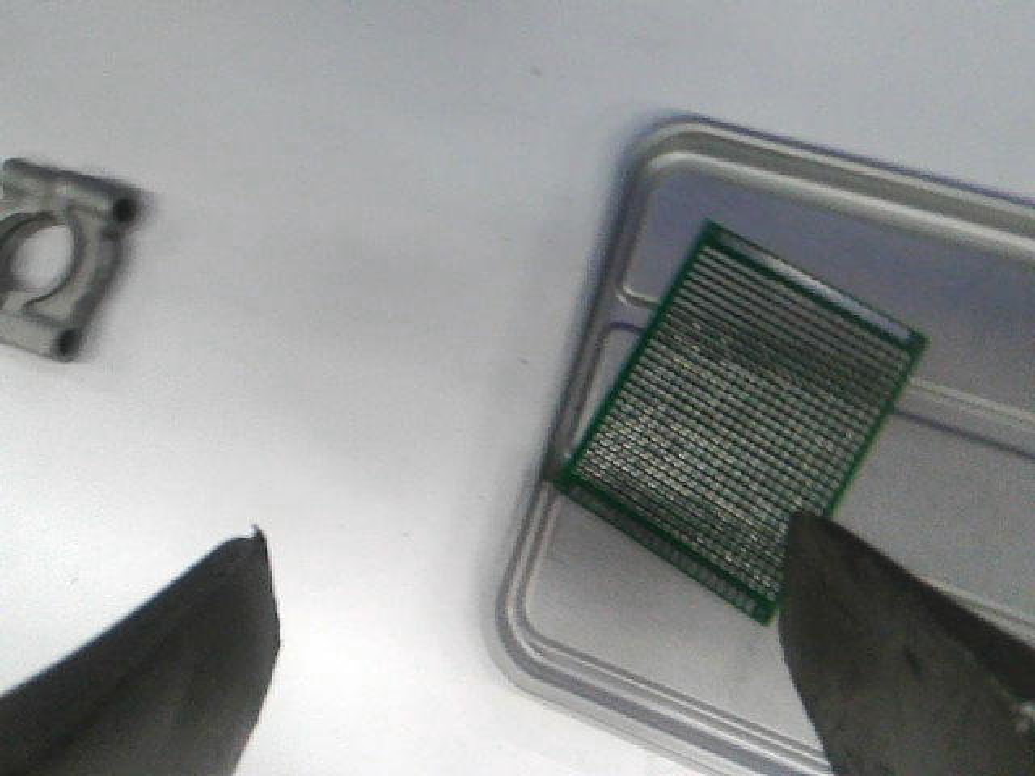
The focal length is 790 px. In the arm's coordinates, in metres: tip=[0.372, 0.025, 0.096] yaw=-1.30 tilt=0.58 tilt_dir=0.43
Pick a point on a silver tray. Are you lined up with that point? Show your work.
Silver tray: pixel (608, 634)
Where the gripper would land: (566, 568)
Error right in the picture: about 0.010 m
Error up in the picture: about -0.015 m
Picture right, in the arm's axes = (cos(yaw), sin(yaw)) = (cos(-1.30), sin(-1.30)) = (0.267, -0.964)
Picture up, in the arm's axes = (-sin(yaw), cos(yaw)) = (0.964, 0.267)
Move = error right * picture right + error up * picture up = 0.010 * (0.267, -0.964) + (-0.015) * (0.964, 0.267) = (-0.012, -0.014) m
Goal = tip + move = (0.372, 0.025) + (-0.012, -0.014) = (0.360, 0.011) m
Length of the move = sqrt((-0.012)^2 + (-0.014)^2) = 0.018 m
Lined up (within 0.02 m)? 0.018 < 0.02, so yes
